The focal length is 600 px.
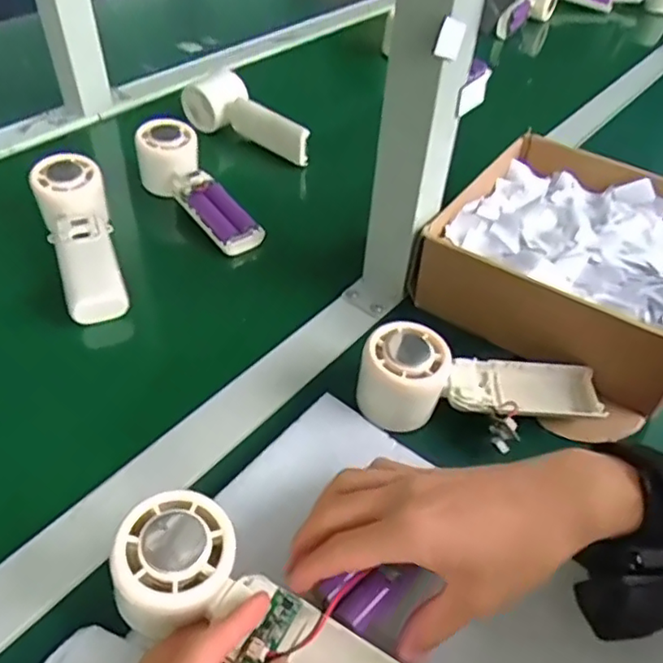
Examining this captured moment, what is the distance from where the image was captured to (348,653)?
0.969ft

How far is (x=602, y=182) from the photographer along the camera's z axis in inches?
21.19

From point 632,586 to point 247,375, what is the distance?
270 mm

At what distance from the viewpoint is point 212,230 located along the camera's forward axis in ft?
1.769

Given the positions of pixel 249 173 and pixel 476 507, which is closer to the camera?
pixel 476 507

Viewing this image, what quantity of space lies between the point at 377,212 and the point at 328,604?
0.284 meters

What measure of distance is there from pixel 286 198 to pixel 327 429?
365mm

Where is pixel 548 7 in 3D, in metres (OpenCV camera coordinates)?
(0.370, -0.553, 1.025)

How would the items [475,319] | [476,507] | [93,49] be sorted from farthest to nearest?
[93,49], [475,319], [476,507]

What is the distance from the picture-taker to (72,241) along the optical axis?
489 millimetres

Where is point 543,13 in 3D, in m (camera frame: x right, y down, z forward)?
(0.362, -0.542, 1.023)

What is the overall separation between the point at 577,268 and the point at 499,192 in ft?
0.357

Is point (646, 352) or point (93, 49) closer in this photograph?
point (646, 352)

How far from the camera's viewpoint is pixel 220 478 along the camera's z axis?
0.372 meters

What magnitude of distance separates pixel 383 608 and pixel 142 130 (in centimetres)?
47.8

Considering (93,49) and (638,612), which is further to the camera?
(93,49)

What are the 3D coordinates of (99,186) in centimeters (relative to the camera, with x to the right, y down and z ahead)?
(-20.2, -12.7, 52.4)

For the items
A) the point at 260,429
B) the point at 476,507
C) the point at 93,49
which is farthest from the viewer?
the point at 93,49

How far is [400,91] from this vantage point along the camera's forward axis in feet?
1.287

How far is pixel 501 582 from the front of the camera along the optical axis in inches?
10.71

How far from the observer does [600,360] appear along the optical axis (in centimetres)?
42.2

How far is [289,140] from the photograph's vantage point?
2.074 feet

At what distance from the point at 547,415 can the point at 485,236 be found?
0.146 meters
